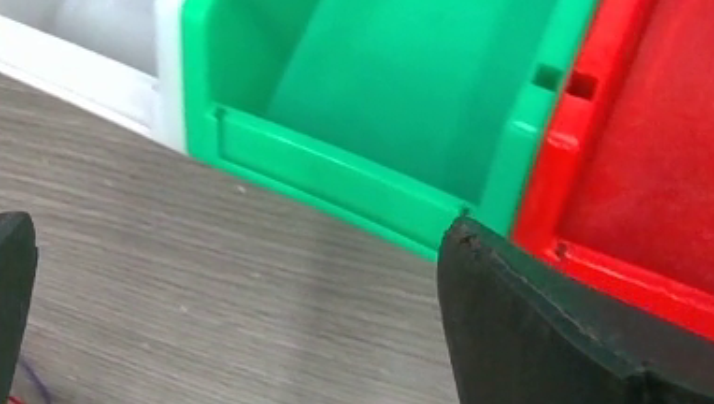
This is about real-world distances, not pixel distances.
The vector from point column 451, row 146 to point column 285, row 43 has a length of 7.6 cm.
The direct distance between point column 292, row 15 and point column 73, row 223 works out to 13.1 cm.
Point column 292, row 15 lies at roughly 31.3 cm from the camera.
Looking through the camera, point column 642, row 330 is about 9.7 cm away.
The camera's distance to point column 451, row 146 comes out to 31.1 cm.
